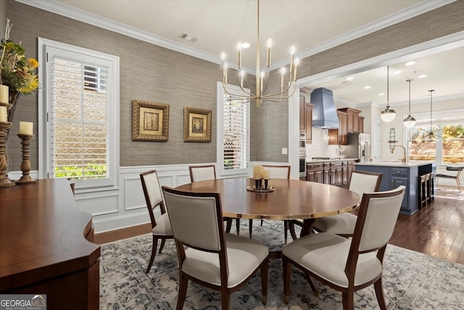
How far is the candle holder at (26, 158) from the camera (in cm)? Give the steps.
Endpoints: (27, 134), (25, 183)
True size ≈ 35.6 cm
Apparent size = √((27 - 25)² + (183 - 134)²) = 49 px
Focal length ≈ 230 px
Distance = focal length × true size / apparent size = 230 × 35.6 / 49 = 167.1 cm
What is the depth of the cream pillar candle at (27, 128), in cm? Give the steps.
Endpoints: (18, 128), (33, 128)
True size ≈ 10.4 cm
Apparent size = 33 - 18 = 15 px
Distance = focal length × true size / apparent size = 230 × 10.4 / 15 = 159.5 cm
